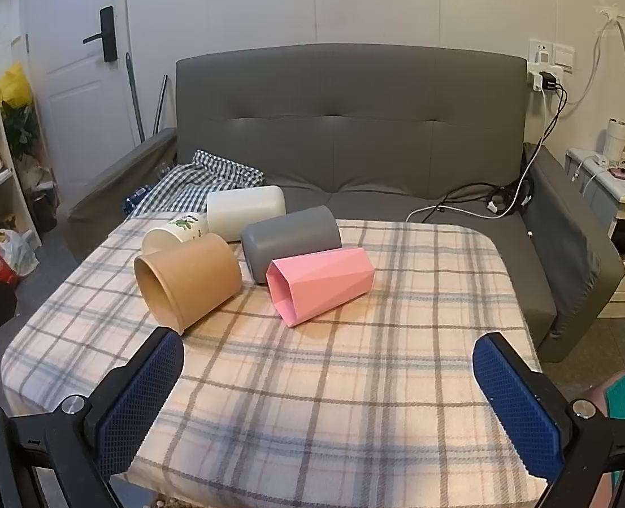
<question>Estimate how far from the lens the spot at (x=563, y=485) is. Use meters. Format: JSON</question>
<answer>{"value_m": 0.042}</answer>
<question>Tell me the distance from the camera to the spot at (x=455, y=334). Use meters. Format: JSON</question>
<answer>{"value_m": 0.325}</answer>
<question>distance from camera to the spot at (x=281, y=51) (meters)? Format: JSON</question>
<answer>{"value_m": 0.959}</answer>
